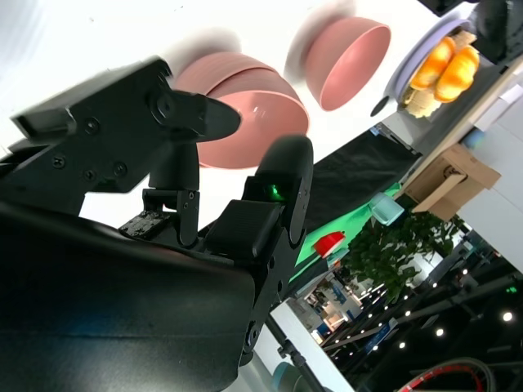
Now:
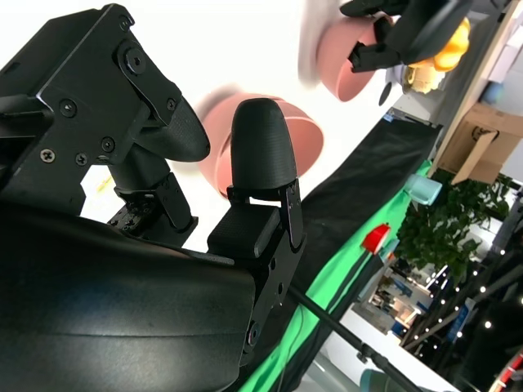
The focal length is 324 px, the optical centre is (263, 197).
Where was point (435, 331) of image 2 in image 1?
[355, 340]
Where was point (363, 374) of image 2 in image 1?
[278, 366]
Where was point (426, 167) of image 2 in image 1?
[394, 189]
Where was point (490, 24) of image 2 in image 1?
[492, 73]
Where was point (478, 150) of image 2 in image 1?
[444, 188]
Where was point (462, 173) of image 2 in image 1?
[423, 204]
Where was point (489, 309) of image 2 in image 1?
[408, 332]
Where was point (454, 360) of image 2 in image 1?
[364, 369]
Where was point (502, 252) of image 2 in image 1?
[435, 285]
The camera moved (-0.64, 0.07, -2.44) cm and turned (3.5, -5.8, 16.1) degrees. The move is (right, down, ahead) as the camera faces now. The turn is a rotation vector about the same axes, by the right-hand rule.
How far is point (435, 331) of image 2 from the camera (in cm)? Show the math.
In image 1: (355, 340)
Lens distortion: small
With the camera's turn undone = (355, 340) rotated by (-3.5, 5.8, -16.1) degrees = (436, 332)
Parallax in x = 436 - 435 = 1 px, too small to triangulate
Depth ≈ 674.2 cm
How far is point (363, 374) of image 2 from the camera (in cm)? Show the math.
In image 1: (278, 366)
Lens distortion: small
With the camera's turn undone = (278, 366) rotated by (-3.5, 5.8, -16.1) degrees = (364, 379)
Parallax in y = 379 - 374 = 5 px, too small to triangulate
Depth ≈ 128.6 cm
